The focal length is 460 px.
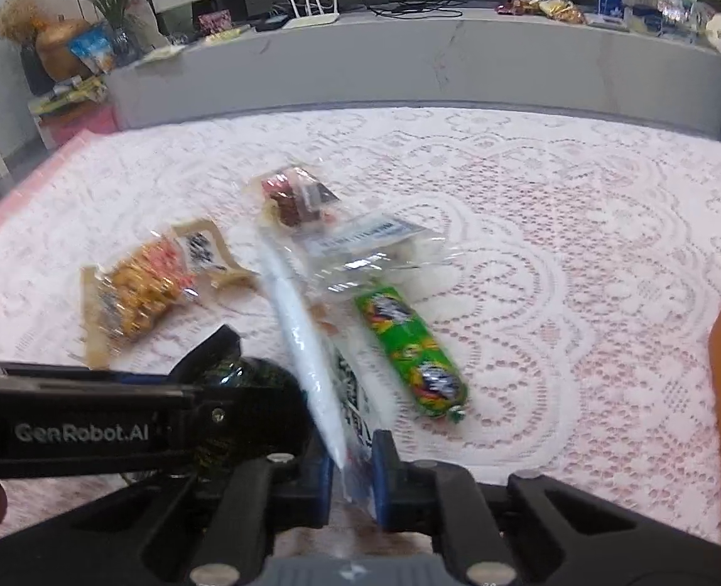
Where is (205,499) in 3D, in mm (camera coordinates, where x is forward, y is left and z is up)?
(79, 29, -38)

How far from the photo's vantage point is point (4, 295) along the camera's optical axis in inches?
12.93

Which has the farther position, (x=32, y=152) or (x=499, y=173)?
(x=32, y=152)

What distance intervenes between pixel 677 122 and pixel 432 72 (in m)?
0.860

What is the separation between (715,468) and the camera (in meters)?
0.144

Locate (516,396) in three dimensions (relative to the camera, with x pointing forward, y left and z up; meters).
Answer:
(0.191, -0.067, -0.043)

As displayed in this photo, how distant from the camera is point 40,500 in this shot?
180 mm

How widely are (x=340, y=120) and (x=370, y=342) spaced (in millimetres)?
292

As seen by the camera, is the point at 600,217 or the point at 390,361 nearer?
the point at 390,361

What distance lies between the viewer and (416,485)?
9.0cm

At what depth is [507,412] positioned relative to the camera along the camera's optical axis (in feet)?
0.611

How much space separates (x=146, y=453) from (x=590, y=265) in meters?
0.235

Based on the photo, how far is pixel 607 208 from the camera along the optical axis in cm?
28.0

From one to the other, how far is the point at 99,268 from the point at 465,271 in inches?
10.49

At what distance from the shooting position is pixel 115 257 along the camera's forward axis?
332 millimetres

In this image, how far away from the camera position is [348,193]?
0.334 meters

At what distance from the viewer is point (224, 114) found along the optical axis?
175.1cm

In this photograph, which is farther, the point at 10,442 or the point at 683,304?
the point at 683,304

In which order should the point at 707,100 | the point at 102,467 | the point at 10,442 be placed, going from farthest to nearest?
the point at 707,100 → the point at 102,467 → the point at 10,442

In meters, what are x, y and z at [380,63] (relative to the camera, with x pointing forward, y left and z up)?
(1.468, -0.068, 0.778)

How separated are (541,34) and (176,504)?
5.134 feet

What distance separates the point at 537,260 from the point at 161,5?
84.36 inches

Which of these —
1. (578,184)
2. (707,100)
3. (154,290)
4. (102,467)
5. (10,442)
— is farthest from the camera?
(707,100)
